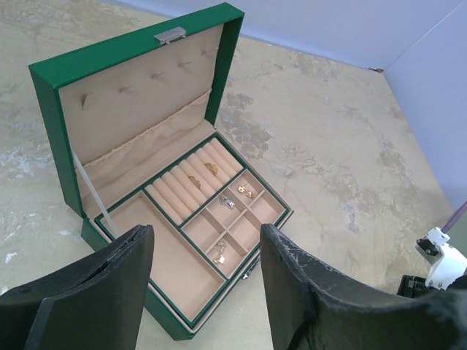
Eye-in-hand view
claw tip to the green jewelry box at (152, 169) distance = 25.9 cm
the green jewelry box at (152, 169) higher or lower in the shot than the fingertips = higher
